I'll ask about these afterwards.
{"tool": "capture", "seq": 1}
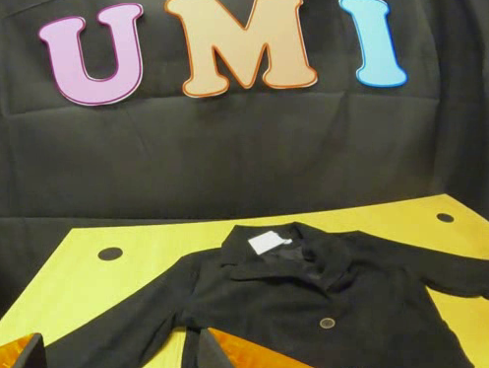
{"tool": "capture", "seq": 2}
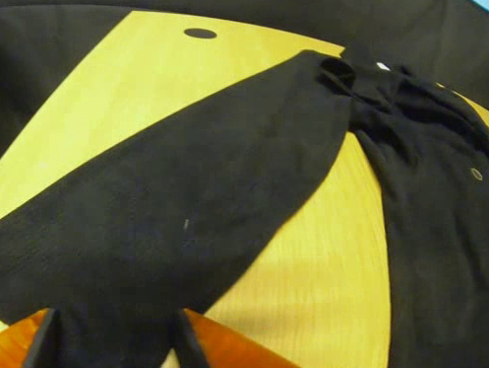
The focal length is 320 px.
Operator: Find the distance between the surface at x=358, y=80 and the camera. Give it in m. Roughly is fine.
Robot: 0.36 m
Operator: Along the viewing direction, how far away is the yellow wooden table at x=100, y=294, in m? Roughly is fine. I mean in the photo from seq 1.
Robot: 0.44 m
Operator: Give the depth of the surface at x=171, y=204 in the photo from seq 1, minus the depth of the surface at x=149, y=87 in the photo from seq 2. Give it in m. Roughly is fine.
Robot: 0.53 m
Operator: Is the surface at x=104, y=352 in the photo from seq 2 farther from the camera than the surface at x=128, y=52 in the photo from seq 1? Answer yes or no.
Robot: No
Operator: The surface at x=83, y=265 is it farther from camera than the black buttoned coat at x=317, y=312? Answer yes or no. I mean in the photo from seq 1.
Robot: Yes
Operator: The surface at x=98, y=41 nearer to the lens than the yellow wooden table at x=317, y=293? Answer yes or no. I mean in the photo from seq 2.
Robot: No
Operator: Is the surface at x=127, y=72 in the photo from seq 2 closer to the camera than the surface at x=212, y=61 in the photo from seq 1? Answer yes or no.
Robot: Yes
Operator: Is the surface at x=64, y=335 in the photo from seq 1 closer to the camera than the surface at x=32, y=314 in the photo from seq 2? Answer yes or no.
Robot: No
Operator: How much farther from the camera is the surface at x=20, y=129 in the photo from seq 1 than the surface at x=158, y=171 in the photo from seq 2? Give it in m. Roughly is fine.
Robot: 0.51 m
